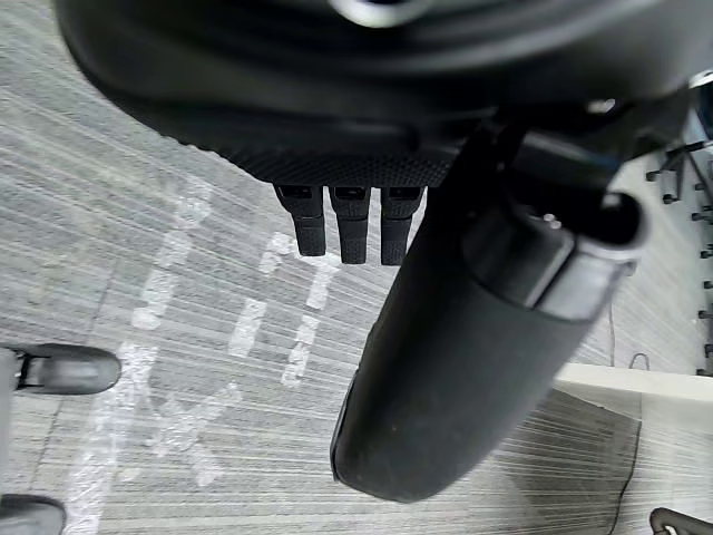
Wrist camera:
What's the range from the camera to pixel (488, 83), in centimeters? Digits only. 4.2
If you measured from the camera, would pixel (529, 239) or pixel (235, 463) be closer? pixel (529, 239)
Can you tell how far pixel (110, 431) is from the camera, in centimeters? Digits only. 49.4
